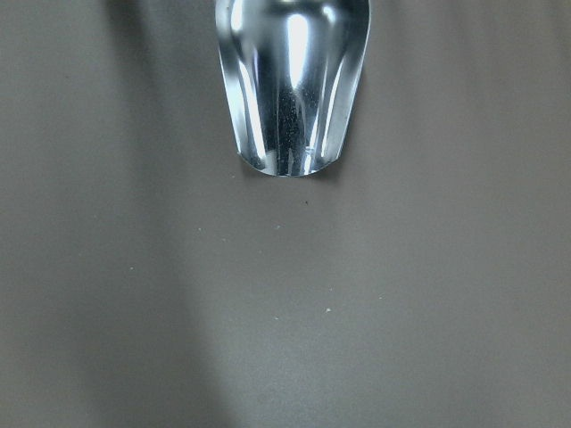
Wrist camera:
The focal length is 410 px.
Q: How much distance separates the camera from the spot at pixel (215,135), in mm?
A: 292 millimeters or so.
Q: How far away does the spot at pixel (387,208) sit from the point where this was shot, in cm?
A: It's 30.2 centimeters away.
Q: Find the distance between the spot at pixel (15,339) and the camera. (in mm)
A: The depth is 285 millimeters.
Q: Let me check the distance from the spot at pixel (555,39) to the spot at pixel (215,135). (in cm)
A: Roughly 26.3 centimeters.
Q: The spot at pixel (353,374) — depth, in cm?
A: The depth is 30.4 centimeters.
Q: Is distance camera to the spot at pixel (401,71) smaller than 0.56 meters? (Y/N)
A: Y
